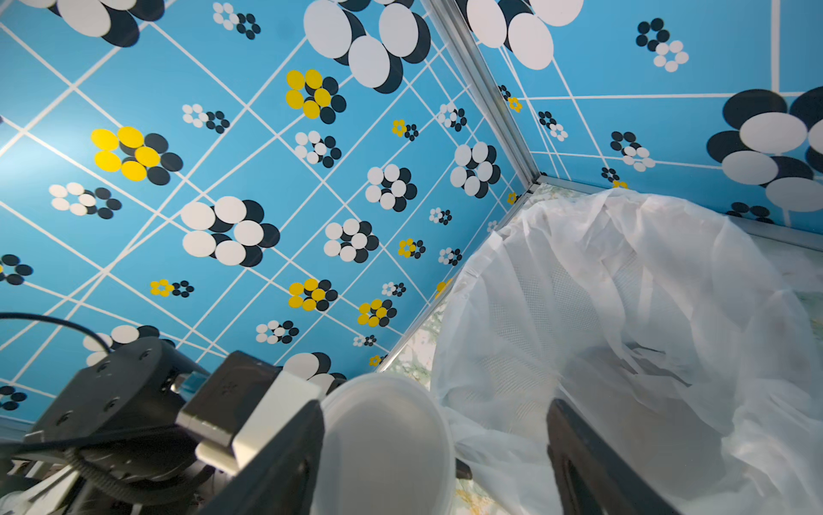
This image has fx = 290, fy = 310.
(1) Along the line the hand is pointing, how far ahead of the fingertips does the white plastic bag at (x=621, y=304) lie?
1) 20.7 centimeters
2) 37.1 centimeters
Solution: 1
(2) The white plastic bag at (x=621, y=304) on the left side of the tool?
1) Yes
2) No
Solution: 2
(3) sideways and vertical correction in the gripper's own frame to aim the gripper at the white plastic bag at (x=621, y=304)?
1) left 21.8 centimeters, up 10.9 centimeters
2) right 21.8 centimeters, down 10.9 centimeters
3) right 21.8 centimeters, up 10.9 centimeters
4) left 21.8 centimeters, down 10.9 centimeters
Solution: 2
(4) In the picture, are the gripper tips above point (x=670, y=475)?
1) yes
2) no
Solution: 1
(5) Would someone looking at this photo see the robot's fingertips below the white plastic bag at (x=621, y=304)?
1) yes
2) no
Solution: 1
